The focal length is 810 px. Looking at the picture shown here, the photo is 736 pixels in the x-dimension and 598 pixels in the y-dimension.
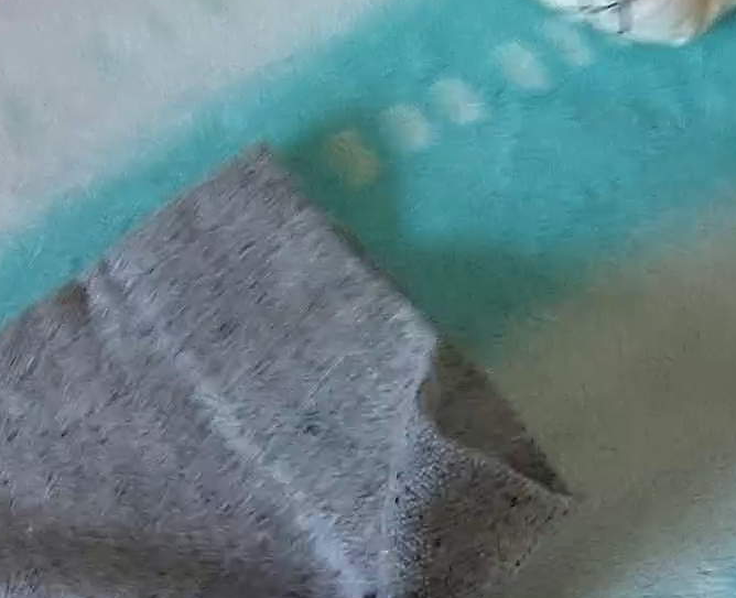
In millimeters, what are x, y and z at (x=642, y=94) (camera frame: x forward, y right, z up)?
(199, 67, 54)

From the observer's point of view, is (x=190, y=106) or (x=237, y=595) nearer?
(x=237, y=595)

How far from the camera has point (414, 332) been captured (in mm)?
169

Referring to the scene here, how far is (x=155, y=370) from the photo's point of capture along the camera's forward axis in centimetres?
17.3

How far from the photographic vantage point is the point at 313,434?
0.533 ft

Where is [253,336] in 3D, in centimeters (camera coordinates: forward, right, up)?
(17.3, -2.4, -0.7)

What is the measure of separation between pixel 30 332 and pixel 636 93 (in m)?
0.156

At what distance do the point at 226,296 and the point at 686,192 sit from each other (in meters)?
0.108

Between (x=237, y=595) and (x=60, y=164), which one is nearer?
(x=237, y=595)

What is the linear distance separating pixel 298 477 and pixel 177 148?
0.092 metres

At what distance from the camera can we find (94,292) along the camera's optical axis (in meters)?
0.184

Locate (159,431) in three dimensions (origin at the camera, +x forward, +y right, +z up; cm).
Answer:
(16.8, -4.3, -2.6)

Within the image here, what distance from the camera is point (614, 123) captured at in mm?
196

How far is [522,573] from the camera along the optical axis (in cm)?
15.4

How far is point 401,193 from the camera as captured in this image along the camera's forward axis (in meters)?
0.192

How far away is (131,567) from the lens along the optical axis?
15.0cm

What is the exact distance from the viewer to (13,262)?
0.196m

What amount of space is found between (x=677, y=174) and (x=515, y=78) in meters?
0.046

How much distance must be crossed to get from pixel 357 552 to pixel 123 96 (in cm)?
13.6

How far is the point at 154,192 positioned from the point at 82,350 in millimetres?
44
